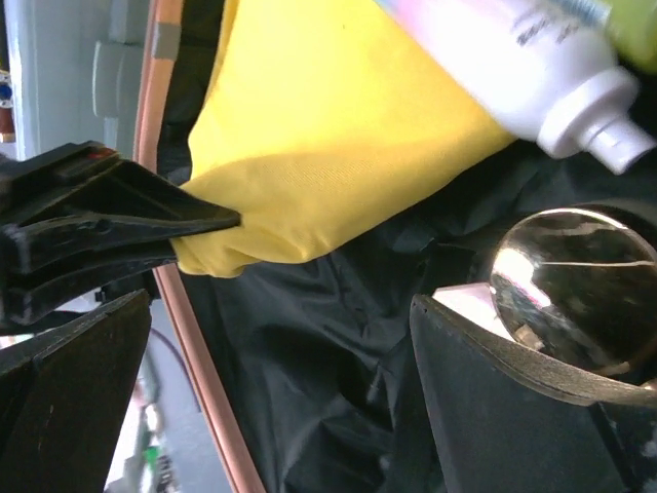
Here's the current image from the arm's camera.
(1) Gust hitting the bottle at pixel (x=518, y=50) on its outward-facing side: would it move left or right in the photo?
[A] right
[B] left
Solution: [B] left
(2) Someone who gets it right says the bottle at pixel (x=518, y=50) is on which side of the gripper in the camera view, left or right?
[A] left
[B] right
Solution: [B] right
